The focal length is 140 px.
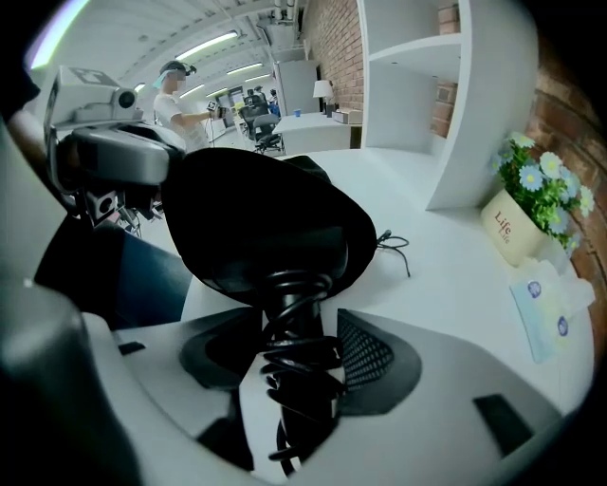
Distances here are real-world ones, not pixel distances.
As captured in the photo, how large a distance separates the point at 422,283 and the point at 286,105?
7.885 feet

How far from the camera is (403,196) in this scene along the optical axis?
0.222 m

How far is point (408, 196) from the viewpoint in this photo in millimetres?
218

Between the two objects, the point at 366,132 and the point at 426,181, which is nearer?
the point at 426,181

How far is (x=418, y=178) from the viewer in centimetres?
24.5

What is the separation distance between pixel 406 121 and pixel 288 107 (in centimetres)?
204.5

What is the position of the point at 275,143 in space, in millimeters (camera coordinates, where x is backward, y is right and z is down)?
(-2172, -474, -1635)

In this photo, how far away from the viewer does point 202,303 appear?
14.9 cm

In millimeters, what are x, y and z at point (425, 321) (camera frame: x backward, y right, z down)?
(-106, 123, 83)

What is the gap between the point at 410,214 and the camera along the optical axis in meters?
0.194

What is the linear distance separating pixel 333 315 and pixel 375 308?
0.042 meters

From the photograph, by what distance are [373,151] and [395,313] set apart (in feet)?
1.318

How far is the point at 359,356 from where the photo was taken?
2.39 inches

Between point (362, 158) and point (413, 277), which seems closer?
point (413, 277)

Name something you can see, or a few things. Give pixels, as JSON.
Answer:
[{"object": "flat packet", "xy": [545, 304]}]

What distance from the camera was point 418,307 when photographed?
117 mm

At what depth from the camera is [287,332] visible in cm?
7.8

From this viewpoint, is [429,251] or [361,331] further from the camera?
[429,251]
